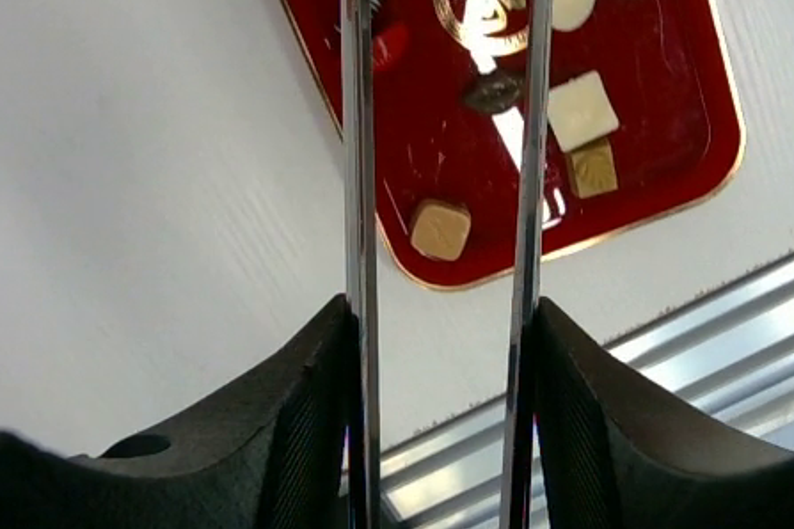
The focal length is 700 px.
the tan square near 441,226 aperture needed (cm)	3
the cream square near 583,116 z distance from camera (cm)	30
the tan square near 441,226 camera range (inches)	13
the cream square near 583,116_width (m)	0.03
